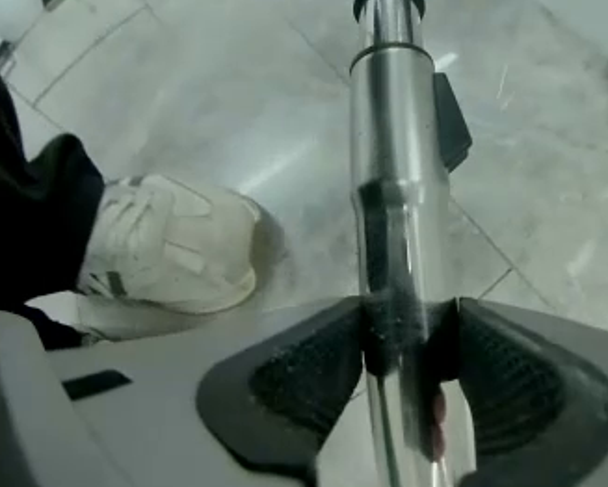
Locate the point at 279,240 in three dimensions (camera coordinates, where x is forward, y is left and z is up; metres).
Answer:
(0.270, 0.022, 0.002)

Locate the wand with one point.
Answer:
[387,184]

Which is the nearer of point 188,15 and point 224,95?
point 224,95

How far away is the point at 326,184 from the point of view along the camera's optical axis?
0.26m

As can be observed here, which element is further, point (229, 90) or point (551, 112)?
point (229, 90)

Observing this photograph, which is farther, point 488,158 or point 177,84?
point 177,84

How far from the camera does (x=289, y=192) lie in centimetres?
27.8

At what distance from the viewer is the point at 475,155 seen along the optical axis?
20.7 centimetres

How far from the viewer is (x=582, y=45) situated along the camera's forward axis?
16.5 cm

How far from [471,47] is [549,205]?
0.687 feet

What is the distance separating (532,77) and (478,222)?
0.603 feet

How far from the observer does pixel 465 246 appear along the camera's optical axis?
7.91 inches

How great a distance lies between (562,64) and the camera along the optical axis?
0.579 feet

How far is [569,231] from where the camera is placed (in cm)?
16.3

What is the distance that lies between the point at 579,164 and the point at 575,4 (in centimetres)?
23.7

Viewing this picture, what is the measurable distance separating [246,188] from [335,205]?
3.93 inches

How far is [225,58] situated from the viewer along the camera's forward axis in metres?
0.38

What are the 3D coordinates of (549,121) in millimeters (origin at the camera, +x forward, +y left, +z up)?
(179, -228, 106)
